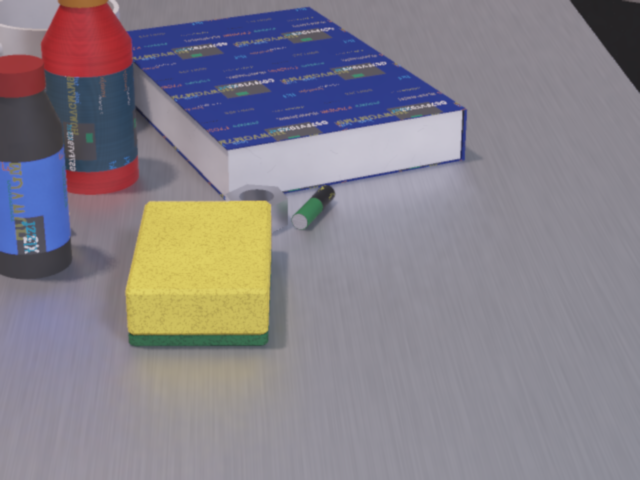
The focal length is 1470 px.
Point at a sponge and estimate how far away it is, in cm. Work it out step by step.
Location: (201, 274)
Opposite edges: (129, 273), (270, 273)
Apparent span = 270 - 129 = 141 px
Physical span ~ 7.0 cm
Depth = focal length * physical span / apparent span = 1470 * 7.0 / 141 = 73.0 cm
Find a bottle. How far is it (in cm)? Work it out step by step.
Location: (31, 175)
Opposite edges: (35, 278), (36, 57)
Apparent span = sqrt((36 - 35)**2 + (278 - 57)**2) = 221 px
Physical span ~ 11.9 cm
Depth = focal length * physical span / apparent span = 1470 * 11.9 / 221 = 79.2 cm
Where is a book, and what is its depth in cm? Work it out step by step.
Location: (288, 102)
Opposite edges: (147, 120), (425, 82)
Apparent span = sqrt((425 - 147)**2 + (120 - 82)**2) = 281 px
Physical span ~ 19.1 cm
Depth = focal length * physical span / apparent span = 1470 * 19.1 / 281 = 99.9 cm
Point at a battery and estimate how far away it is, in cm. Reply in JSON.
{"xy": [313, 207], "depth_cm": 85.4}
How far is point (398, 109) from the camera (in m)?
0.924
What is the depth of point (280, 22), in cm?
108.5
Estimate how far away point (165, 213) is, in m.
0.794
